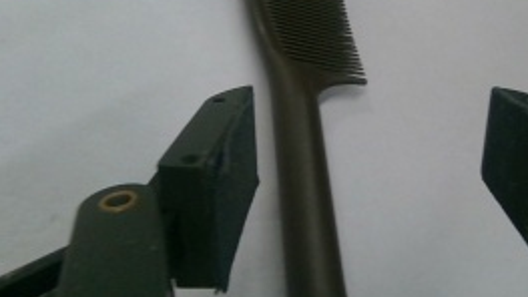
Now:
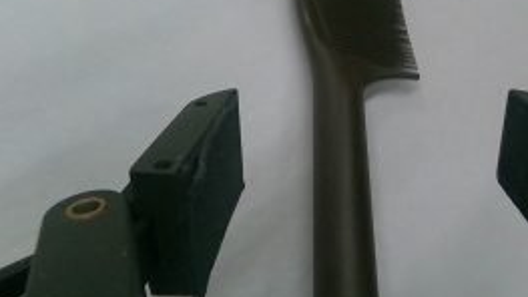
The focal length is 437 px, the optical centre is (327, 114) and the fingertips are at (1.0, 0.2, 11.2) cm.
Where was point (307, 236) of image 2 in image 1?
[275, 237]
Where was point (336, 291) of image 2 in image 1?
[308, 287]
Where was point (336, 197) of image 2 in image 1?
[302, 200]
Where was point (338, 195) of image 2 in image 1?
[303, 198]
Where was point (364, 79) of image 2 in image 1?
[318, 86]
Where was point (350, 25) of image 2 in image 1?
[301, 33]
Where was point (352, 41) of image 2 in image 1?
[304, 48]
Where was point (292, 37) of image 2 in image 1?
[246, 44]
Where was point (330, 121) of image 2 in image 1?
[290, 128]
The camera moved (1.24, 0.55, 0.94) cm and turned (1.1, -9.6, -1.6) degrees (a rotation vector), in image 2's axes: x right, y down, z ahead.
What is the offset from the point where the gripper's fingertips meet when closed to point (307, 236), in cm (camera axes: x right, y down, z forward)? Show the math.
Same point in image 1: (275, 237)
Lens distortion: small
With the camera's turn undone = (275, 237) rotated by (-1.1, 9.6, 1.6) degrees = (345, 245)
Parallax in x = 345 - 307 = 38 px
Pixels from centre = 345 - 327 = 18 px
Depth = (focal length * move right - pixels from centre * move ahead) / parallax = (437 * 1.24 - 18 * 0.94) / 38 = (541.88 - 16.92) / 38 = 524.96 / 38 = 13.8 cm
Right of the camera = (x - centre x) * depth / focal length = (307 - 327) * 13.8 / 437 = -0.6 cm
Down from the camera = (y - centre y) * depth / focal length = (236 - 114) * 13.8 / 437 = 3.9 cm
From the fingertips = (right, down, depth) - fingertips = (-0.6, 3.9, 13.8) - (1.0, 0.2, 11.2) = (-1.6, 3.7, 2.6) cm
Between the fingers? no
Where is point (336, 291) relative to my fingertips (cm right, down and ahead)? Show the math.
Same point in image 1: (308, 287)
Lens distortion: small
With the camera's turn undone = (308, 287) rotated by (-1.1, 9.6, 1.6) degrees = (377, 298)
Parallax in x = 377 - 336 = 41 px
Pixels from centre = 377 - 327 = 50 px
Depth = (focal length * move right - pixels from centre * move ahead) / parallax = (437 * 1.24 - 50 * 0.94) / 41 = (541.88 - 47) / 41 = 494.88 / 41 = 12.1 cm
Right of the camera = (x - centre x) * depth / focal length = (336 - 327) * 12.1 / 437 = 0.2 cm
Down from the camera = (y - centre y) * depth / focal length = (291 - 114) * 12.1 / 437 = 4.9 cm
From the fingertips = (right, down, depth) - fingertips = (0.2, 4.9, 12.1) - (1.0, 0.2, 11.2) = (-0.8, 4.7, 0.9) cm
Between the fingers? no
